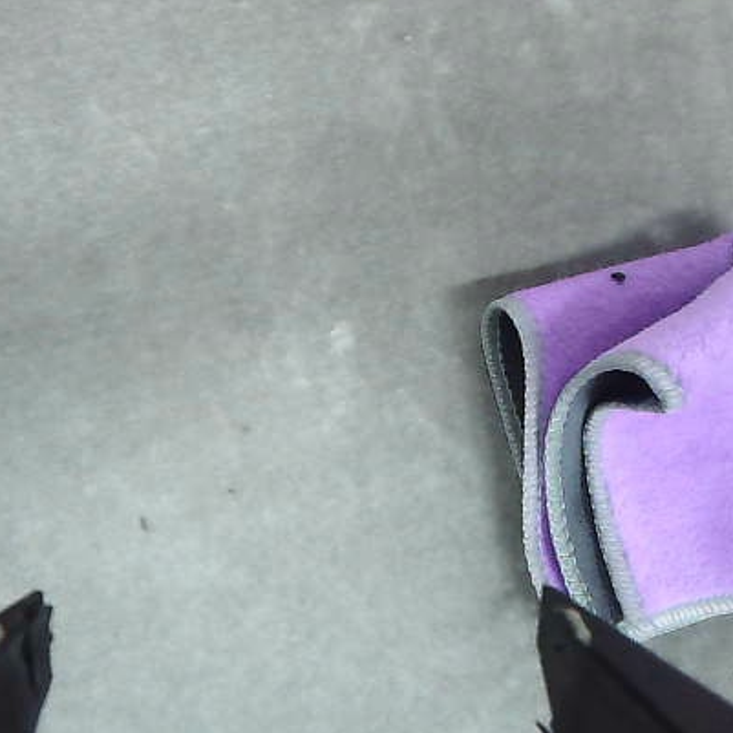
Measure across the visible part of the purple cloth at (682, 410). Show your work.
Real span ≈ 12.3 cm
Edges: (650, 258), (724, 611)
Span in the image = √((724 - 650)² + (611 - 258)²) = 361 px
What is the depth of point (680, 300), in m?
0.279
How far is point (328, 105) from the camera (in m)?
0.275
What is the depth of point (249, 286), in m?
0.266
